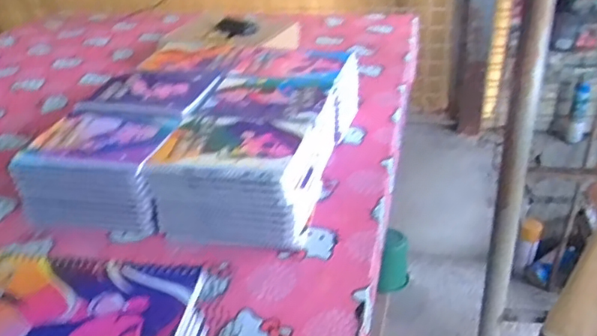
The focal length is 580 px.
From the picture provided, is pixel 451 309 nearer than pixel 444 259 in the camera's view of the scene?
Yes

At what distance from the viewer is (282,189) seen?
734mm

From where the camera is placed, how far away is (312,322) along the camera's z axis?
0.68 m

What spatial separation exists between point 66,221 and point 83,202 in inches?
1.89

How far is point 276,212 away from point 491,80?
1.45 metres

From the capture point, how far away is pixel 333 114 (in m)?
1.01

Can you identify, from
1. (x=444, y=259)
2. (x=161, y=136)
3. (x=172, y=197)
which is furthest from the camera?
(x=444, y=259)

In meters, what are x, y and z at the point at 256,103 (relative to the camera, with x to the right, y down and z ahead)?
(-0.068, -0.104, 0.937)

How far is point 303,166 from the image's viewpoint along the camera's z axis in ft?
2.70

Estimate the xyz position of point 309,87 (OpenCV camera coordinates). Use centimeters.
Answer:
(1.8, -13.5, 96.9)

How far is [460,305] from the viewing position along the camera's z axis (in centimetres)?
198.5

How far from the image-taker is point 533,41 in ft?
5.22

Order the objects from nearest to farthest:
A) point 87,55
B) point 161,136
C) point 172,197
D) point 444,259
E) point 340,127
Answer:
point 172,197 → point 161,136 → point 340,127 → point 87,55 → point 444,259

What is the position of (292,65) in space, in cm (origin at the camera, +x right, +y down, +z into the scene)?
(-1.2, -19.3, 108.8)

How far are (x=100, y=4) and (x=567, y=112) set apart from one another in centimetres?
174.6

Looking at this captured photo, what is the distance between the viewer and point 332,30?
159.5 centimetres

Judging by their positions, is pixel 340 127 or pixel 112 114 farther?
pixel 340 127

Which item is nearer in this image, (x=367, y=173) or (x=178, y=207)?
(x=178, y=207)

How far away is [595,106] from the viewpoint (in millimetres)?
2051

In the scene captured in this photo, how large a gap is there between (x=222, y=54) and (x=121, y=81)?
223 millimetres

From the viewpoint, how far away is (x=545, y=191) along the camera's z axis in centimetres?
214.9

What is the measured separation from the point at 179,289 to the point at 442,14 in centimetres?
155.2

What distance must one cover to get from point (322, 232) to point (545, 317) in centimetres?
106.5
